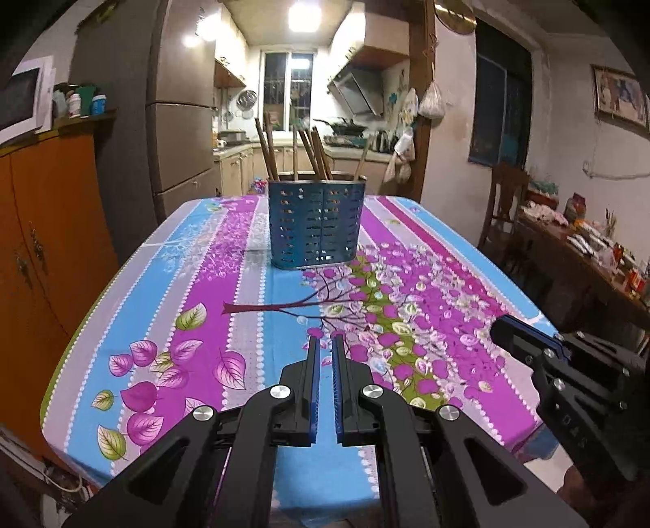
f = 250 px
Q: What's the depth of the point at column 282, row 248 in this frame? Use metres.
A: The point at column 282, row 248 appears at a camera distance of 0.38 m.
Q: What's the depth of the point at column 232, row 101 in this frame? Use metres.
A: The point at column 232, row 101 appears at a camera distance of 2.68 m.
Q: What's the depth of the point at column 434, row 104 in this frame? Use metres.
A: The point at column 434, row 104 appears at a camera distance of 1.17 m.
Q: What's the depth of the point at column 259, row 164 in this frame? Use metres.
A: The point at column 259, row 164 appears at a camera distance of 2.90 m.
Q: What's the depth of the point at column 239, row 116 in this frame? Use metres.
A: The point at column 239, row 116 appears at a camera distance of 2.84 m.
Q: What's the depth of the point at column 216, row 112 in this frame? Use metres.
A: The point at column 216, row 112 appears at a camera distance of 2.56 m.
